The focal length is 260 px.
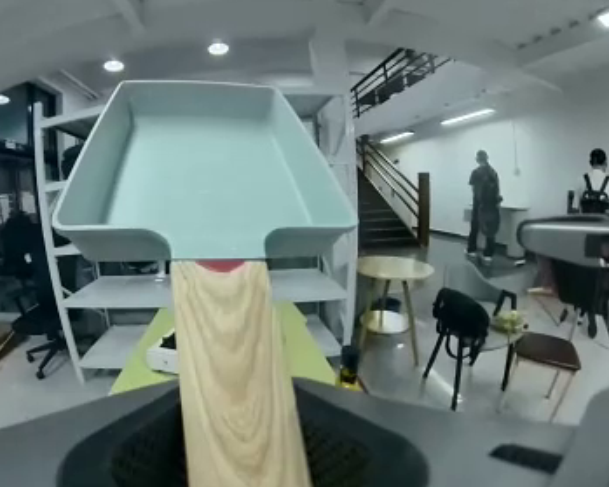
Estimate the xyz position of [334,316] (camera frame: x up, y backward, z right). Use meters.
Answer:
(-0.598, -2.181, 0.256)

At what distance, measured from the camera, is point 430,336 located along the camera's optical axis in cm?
231.2

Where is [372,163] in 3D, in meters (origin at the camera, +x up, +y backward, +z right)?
(1.823, -6.123, 1.599)

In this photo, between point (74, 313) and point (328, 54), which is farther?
point (328, 54)

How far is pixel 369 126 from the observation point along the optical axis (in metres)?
5.985

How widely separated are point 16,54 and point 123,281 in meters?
2.376

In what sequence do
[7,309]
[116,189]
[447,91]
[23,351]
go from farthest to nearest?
[447,91]
[7,309]
[23,351]
[116,189]

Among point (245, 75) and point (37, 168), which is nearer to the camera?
point (37, 168)

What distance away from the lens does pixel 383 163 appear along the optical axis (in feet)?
19.564

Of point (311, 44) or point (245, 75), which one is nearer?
point (311, 44)

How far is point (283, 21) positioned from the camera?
180.6 centimetres

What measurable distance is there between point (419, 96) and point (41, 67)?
5790 millimetres

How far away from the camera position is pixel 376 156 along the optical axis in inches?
237.92

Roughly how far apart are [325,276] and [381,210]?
372.5cm

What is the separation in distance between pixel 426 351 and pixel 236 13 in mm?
3099

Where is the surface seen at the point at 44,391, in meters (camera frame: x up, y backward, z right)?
(-1.105, -1.131, -1.783)

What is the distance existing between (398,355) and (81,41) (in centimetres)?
368.3

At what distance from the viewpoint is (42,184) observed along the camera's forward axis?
107.5 cm

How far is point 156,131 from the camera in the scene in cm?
19.5

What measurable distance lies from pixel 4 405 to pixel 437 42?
472.7cm

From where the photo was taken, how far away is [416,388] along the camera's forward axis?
1677 mm

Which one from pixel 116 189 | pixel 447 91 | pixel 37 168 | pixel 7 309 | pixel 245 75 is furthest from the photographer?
pixel 245 75

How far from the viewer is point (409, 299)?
1905 millimetres
